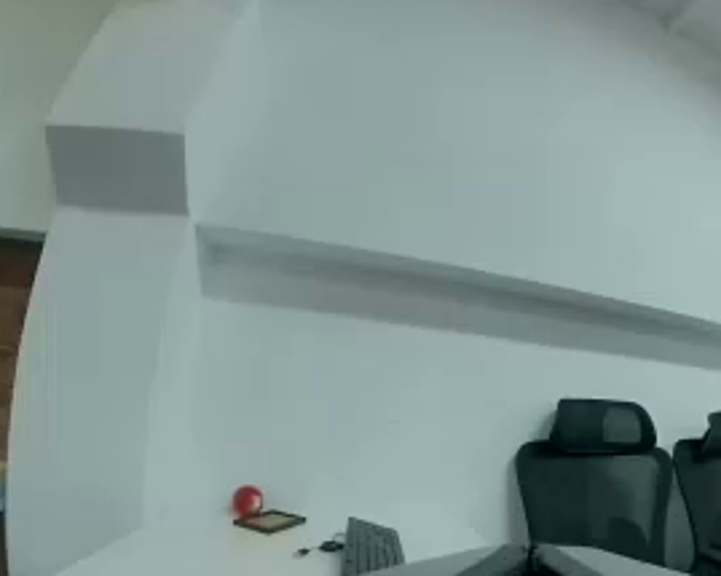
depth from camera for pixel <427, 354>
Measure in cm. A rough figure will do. 128cm
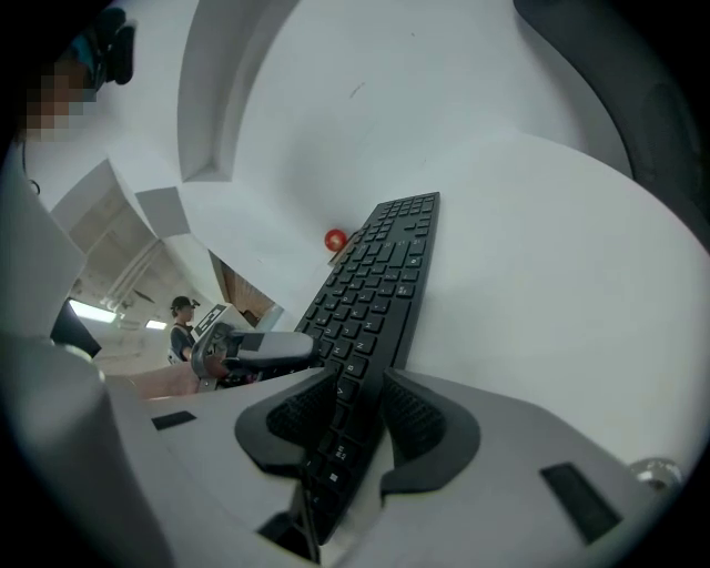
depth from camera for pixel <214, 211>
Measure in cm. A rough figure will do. 56cm
